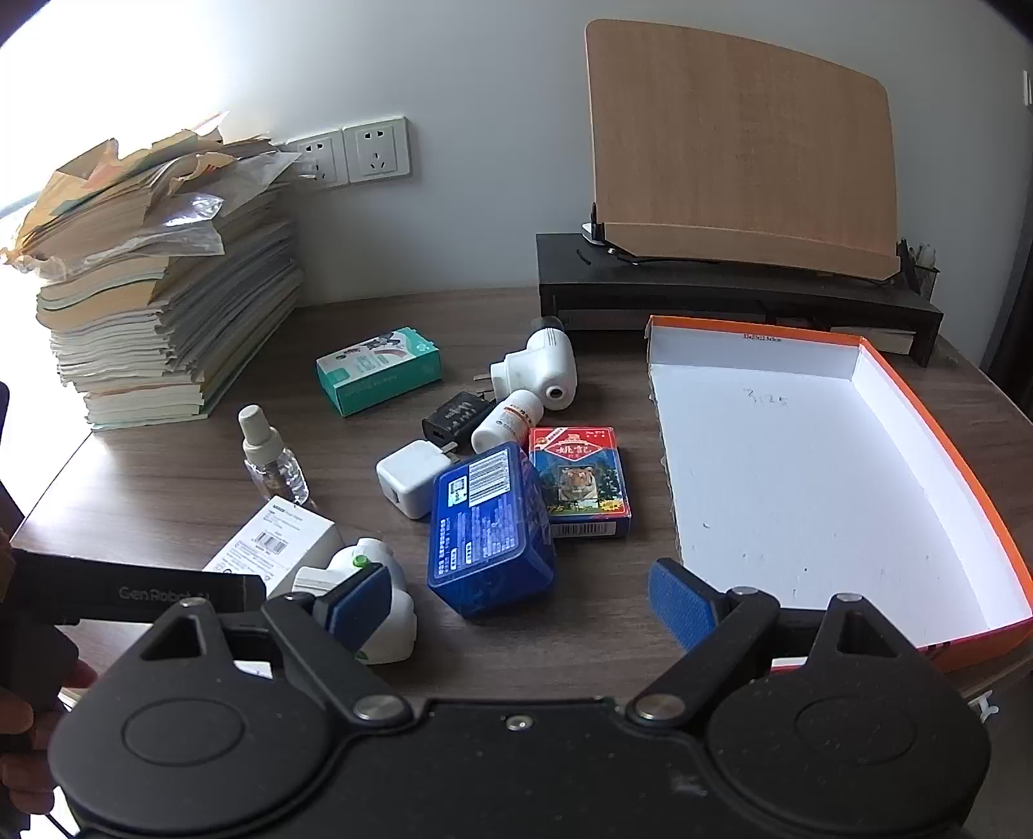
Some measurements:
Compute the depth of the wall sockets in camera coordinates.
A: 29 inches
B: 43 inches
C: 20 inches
C
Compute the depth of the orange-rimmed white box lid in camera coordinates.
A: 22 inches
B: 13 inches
B
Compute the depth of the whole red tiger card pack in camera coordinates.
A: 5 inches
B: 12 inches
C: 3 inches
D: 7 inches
B
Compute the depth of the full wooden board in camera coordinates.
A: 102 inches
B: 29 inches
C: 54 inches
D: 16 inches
D
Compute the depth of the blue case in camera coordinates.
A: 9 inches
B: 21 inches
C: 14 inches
A
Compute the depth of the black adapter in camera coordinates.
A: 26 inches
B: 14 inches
B
